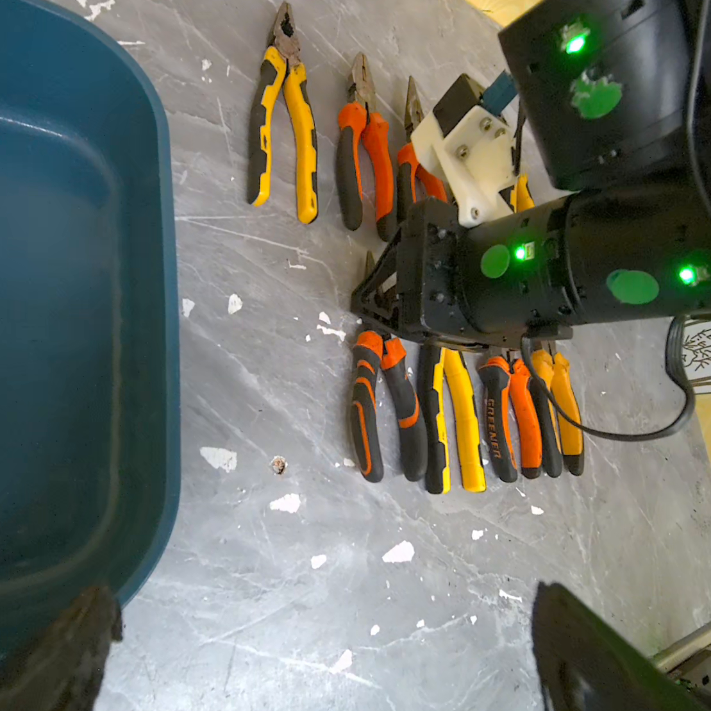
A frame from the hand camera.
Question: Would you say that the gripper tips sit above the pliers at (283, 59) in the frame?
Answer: No.

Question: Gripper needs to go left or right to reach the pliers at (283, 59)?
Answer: Should be left.

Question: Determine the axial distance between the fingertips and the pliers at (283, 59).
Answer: 32.3cm from the fingertips.

